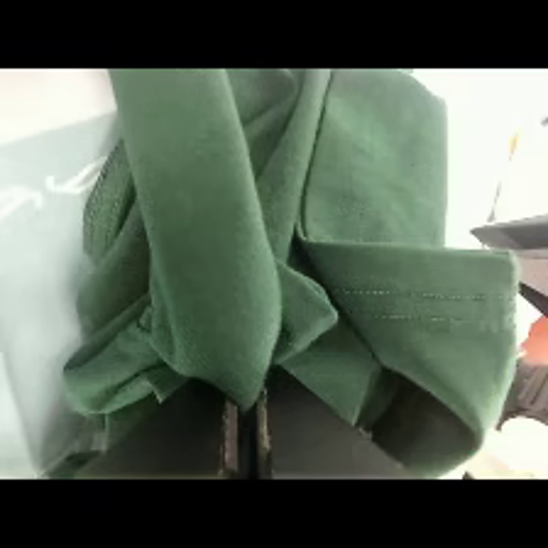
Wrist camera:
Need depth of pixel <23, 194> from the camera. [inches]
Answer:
About 7.3 inches
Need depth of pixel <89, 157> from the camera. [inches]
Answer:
About 7.8 inches
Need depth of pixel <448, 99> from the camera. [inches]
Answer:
About 16.0 inches
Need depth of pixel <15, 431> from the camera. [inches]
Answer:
About 8.5 inches
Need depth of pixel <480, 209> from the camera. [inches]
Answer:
About 22.4 inches
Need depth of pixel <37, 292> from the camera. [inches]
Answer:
About 8.0 inches
